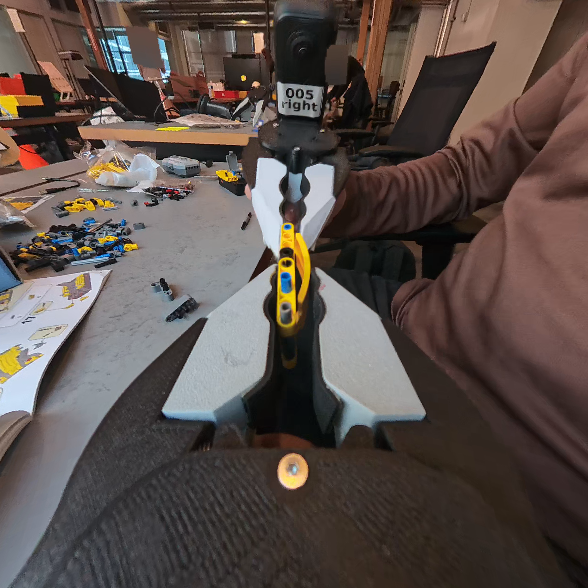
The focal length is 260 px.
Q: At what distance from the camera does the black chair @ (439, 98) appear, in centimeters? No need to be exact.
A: About 107 centimeters.
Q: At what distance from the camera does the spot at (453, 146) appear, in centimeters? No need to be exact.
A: About 36 centimeters.
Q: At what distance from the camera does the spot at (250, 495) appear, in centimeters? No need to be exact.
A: About 5 centimeters.
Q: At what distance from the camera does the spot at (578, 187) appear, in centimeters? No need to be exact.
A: About 18 centimeters.
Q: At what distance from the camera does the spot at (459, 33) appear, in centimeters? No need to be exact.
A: About 453 centimeters.
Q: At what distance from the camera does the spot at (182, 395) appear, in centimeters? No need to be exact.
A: About 7 centimeters.
